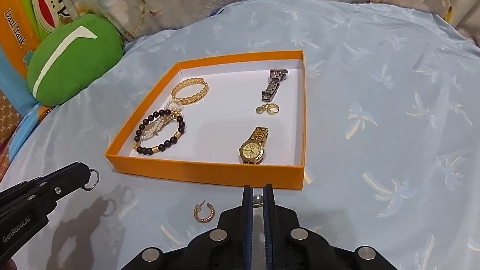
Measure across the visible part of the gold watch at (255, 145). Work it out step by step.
Real size ≈ 2.1 cm
Opposite edges: (243, 143), (264, 147)
Size in pixels = √((264 − 243)² + (147 − 143)²) = 21 px
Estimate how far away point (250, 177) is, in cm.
17.1
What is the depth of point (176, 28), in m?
0.527
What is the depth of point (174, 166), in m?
0.179
